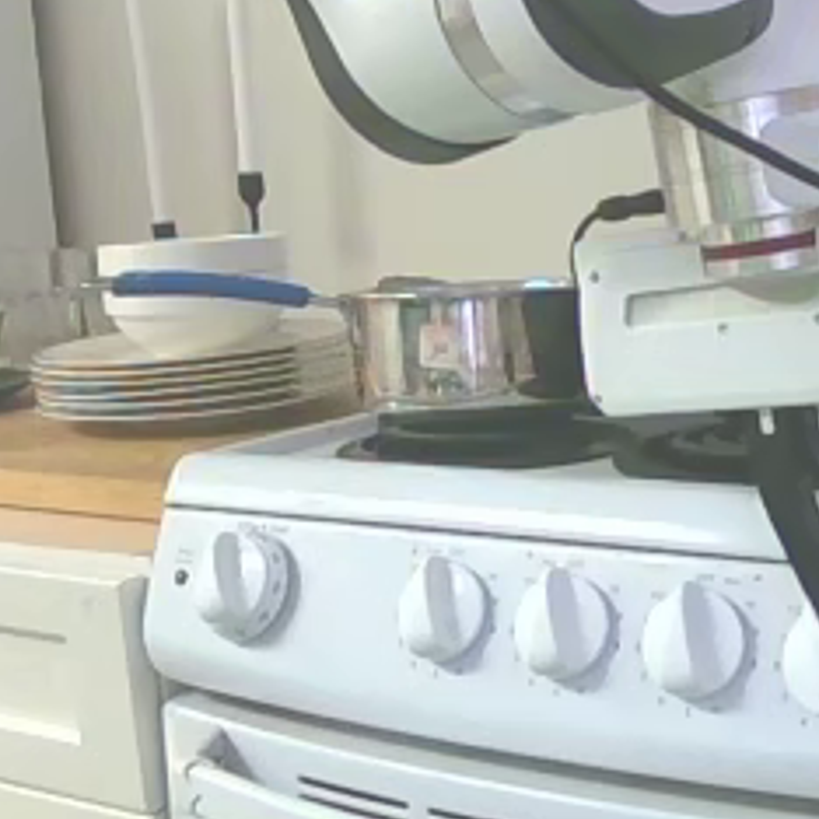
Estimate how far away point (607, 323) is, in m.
0.608
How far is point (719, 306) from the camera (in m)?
0.576
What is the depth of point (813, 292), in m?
0.550
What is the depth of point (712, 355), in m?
0.580
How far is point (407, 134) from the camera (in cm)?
54.5
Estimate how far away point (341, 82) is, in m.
0.539
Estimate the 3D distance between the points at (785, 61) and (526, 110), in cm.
10.2
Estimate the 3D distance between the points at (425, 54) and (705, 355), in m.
0.174
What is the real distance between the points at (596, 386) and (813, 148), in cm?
16.0
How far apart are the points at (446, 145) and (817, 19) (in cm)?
15.2
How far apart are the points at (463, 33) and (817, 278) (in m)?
0.170
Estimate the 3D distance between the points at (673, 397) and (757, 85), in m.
0.144
